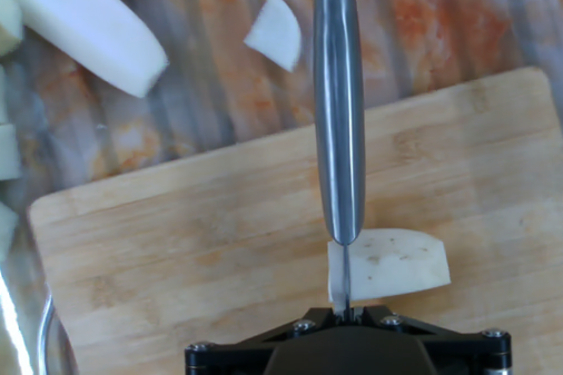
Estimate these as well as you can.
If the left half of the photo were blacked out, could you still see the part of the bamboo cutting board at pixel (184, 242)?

no

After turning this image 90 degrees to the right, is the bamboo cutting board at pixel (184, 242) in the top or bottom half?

top

